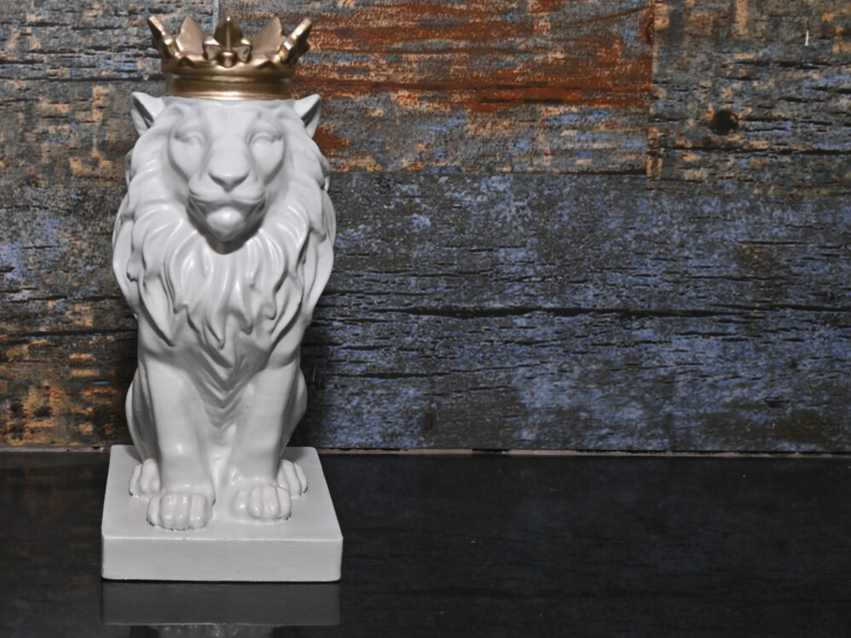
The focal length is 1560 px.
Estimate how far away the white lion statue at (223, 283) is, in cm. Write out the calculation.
Opposite edges: (199, 98), (199, 529)
Real size ≈ 18.1 cm
Size in the image = 529 − 98 = 431 px
Depth = focal length × real size / size in the image = 1560 × 18.1 / 431 = 65.5 cm
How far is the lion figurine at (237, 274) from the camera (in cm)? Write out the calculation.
Opposite edges: (191, 19), (191, 529)
Real size ≈ 21.4 cm
Size in the image = 529 − 19 = 510 px
Depth = focal length × real size / size in the image = 1560 × 21.4 / 510 = 65.5 cm
